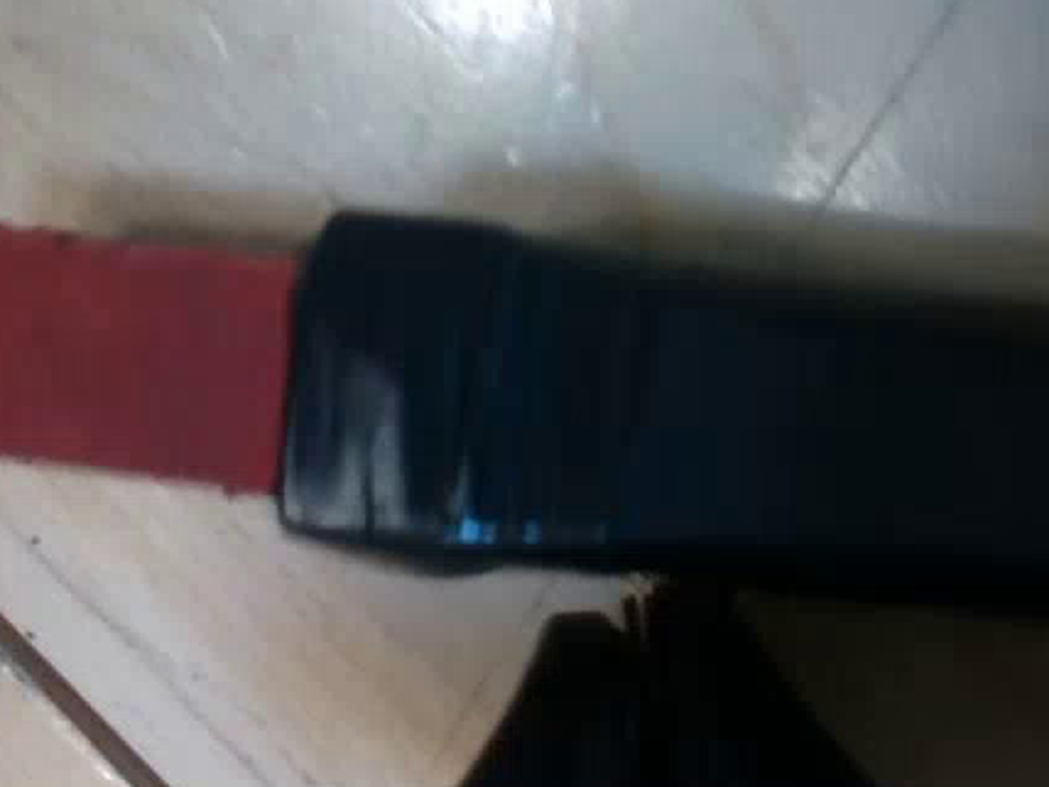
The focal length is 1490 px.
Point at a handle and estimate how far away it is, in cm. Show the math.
Position in the image: (800, 422)
Edges: (801, 590), (827, 282)
Size in the image = √((827 - 801)² + (590 - 282)²) = 309 px
Physical size ≈ 2.1 cm
Depth = focal length × physical size / size in the image = 1490 × 2.1 / 309 = 10.1 cm
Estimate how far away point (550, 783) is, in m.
0.085
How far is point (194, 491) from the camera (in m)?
0.148
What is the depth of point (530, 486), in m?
0.103
